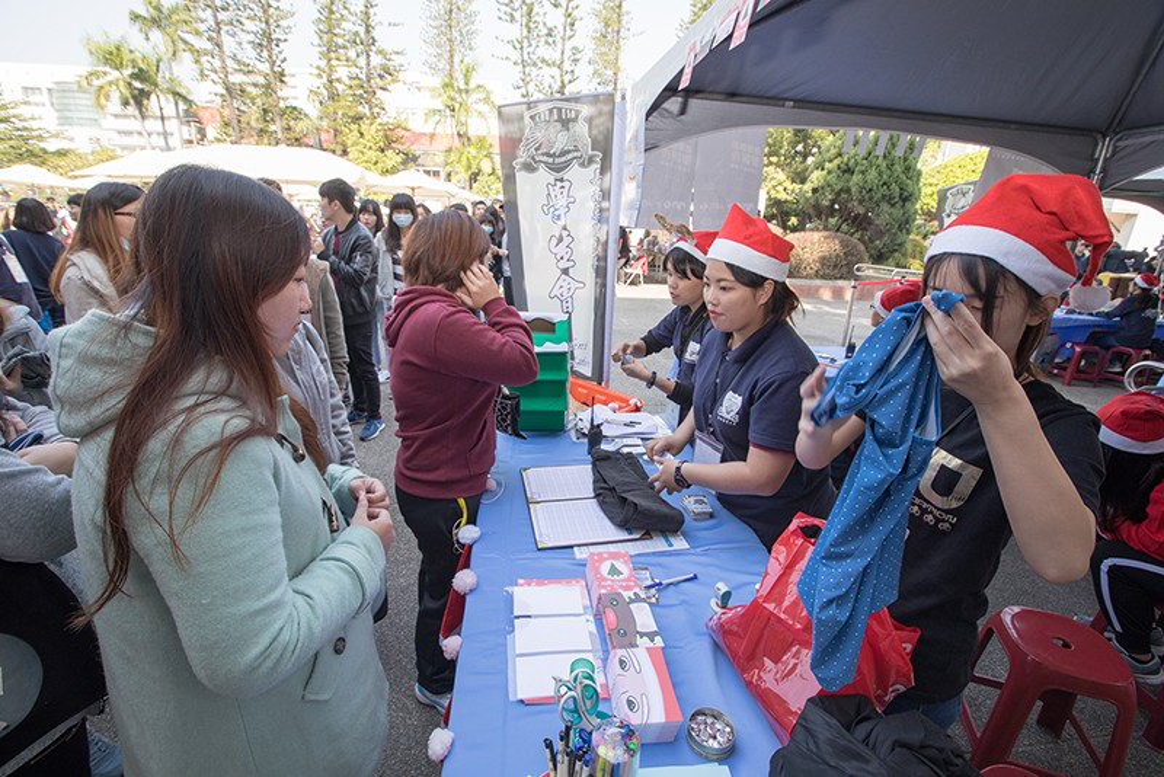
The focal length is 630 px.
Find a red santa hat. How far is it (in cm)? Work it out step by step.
Pixel: (1036, 233)
Edges: (956, 218), (1107, 246)
Size in pixels = √((1107 − 956)² + (246 − 218)²) = 154 px
Real size ≈ 24.7 cm
Depth = focal length × real size / size in pixels = 630 × 24.7 / 154 = 101.0 cm
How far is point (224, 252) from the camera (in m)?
0.822
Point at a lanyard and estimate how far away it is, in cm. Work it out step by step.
Pixel: (719, 390)
Edges: (707, 432), (729, 351)
Size in pixels = √((729 − 707)² + (432 − 351)²) = 84 px
Real size ≈ 23.1 cm
Depth = focal length × real size / size in pixels = 630 × 23.1 / 84 = 173.2 cm
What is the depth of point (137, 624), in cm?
84.0
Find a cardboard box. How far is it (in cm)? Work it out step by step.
Pixel: (643, 693)
Edges: (623, 649), (667, 741)
Size in pixels = √((667 − 623)² + (741 − 649)²) = 102 px
Real size ≈ 17.4 cm
Depth = focal length × real size / size in pixels = 630 × 17.4 / 102 = 107.5 cm
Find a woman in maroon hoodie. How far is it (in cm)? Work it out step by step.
Pixel: (448, 406)
Edges: (431, 703), (457, 214)
Size in pixels = √((457 − 431)² + (703 − 214)²) = 490 px
Real size ≈ 129.3 cm
Depth = focal length × real size / size in pixels = 630 × 129.3 / 490 = 166.2 cm
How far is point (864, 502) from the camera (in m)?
1.018
